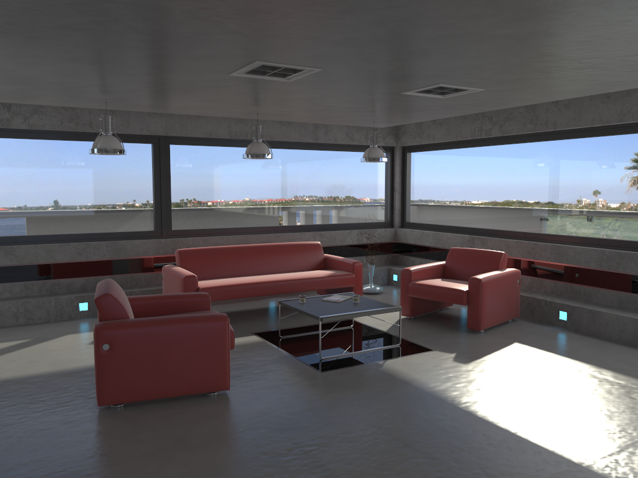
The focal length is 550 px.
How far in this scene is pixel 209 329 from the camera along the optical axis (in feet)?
14.6

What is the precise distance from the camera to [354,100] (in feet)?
19.4

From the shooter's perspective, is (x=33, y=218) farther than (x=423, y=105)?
Yes

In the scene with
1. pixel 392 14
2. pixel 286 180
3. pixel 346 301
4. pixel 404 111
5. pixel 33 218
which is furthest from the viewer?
pixel 286 180

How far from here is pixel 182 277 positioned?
6.63 metres

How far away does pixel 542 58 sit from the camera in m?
4.00

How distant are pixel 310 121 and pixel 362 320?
2.86 metres

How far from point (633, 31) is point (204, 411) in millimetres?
3881

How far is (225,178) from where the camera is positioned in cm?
859

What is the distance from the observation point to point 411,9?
2886 millimetres

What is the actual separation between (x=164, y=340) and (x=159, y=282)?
3892 millimetres

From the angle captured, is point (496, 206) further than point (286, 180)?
No

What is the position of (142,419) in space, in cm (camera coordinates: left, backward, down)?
(131, -409, 134)

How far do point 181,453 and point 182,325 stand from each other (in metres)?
1.09

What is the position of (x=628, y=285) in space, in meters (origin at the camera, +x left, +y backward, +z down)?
(-3.60, -6.43, 0.54)

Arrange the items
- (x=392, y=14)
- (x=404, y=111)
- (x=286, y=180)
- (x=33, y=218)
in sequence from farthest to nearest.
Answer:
1. (x=286, y=180)
2. (x=33, y=218)
3. (x=404, y=111)
4. (x=392, y=14)

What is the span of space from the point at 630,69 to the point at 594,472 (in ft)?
9.99

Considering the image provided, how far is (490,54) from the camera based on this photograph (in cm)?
387

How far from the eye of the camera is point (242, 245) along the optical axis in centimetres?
790

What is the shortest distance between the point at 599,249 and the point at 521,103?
2084 millimetres

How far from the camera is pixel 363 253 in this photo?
32.3ft

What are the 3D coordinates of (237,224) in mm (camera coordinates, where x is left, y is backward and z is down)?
(1288, -8755, -222)

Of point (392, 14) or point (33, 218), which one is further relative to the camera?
point (33, 218)
